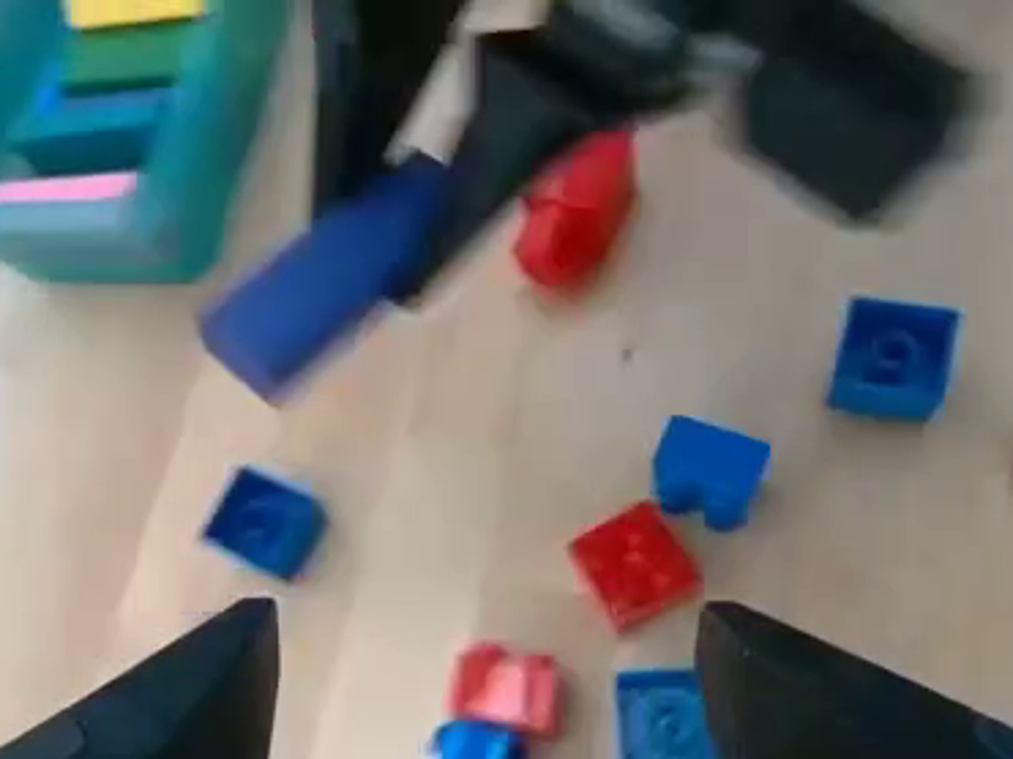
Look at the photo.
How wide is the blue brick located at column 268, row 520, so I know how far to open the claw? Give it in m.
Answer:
It's about 0.037 m across.
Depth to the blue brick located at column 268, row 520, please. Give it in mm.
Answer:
I'd say 319 mm.
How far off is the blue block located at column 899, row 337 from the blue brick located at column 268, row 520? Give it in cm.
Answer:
About 21.7 cm, straight-line.
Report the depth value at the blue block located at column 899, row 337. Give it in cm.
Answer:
Somewhere near 27.8 cm.
